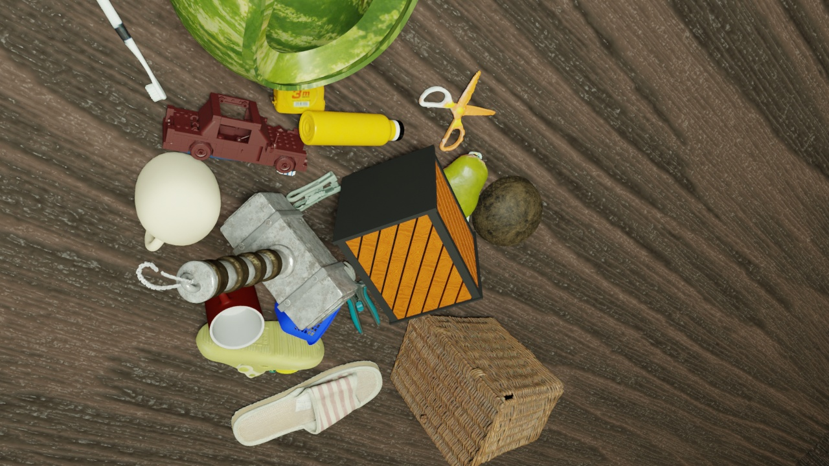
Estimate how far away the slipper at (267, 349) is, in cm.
89.1
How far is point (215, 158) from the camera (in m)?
0.759
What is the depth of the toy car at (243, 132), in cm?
72.4
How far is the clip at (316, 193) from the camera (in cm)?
82.9
